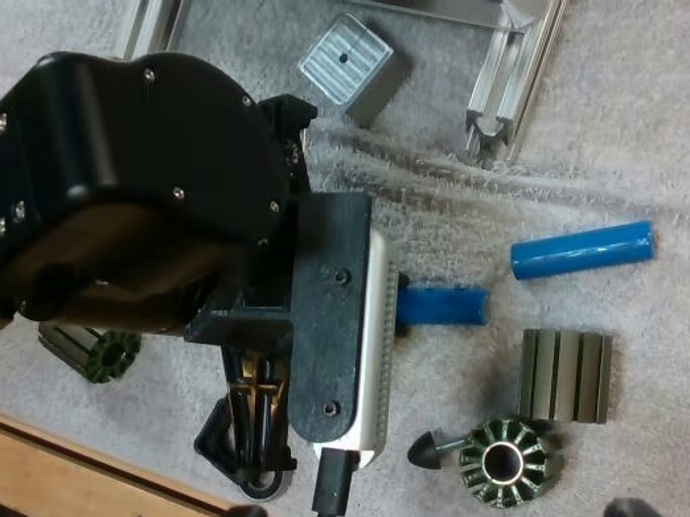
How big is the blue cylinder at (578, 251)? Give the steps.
Real span ≈ 6.5 cm
Edges: (511, 264), (653, 238)
Span in pixels = √((653 - 511)² + (264 - 238)²) = 144 px
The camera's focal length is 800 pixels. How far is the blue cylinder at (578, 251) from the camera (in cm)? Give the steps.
Distance from the camera = focal length · real span / span in pixels = 800 · 6.5 / 144 = 36.1 cm
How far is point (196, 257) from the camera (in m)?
0.239
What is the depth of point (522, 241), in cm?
40.0
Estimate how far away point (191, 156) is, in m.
0.219
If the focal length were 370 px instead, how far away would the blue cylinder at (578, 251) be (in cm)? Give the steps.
Distance from the camera = focal length · real span / span in pixels = 370 · 6.5 / 144 = 16.7 cm
